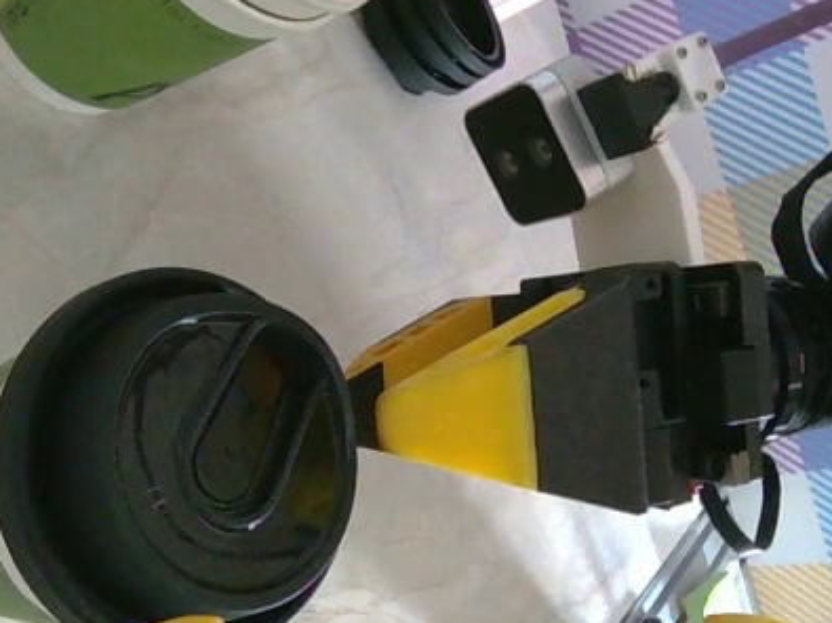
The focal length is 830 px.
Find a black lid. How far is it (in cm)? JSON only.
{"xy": [188, 440], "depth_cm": 17.3}
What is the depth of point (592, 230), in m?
0.260
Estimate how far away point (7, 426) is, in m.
0.159
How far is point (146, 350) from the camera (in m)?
0.165
